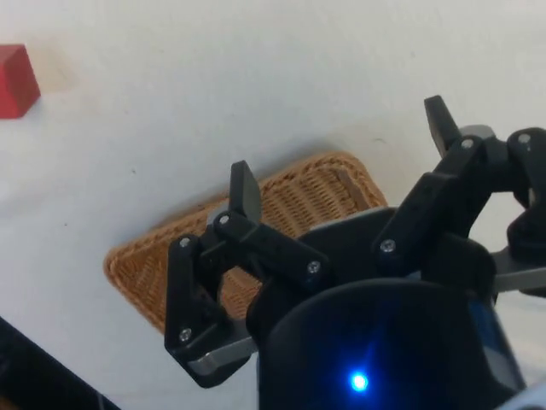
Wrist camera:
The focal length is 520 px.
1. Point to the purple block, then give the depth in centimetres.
I don't see any purple block in this image.
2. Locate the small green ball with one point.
This photo doesn't show any small green ball.
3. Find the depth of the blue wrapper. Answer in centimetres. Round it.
I can't spot any blue wrapper.
4. How far off is the empty wicker basket at x=294, y=205 from whoever took this picture (centimetres)? Round it.
56 cm
5. I need the actual distance from the red cube at x=14, y=80 to pixel x=129, y=130, not the on-screen one. Answer in centimetres. Round it.
11 cm
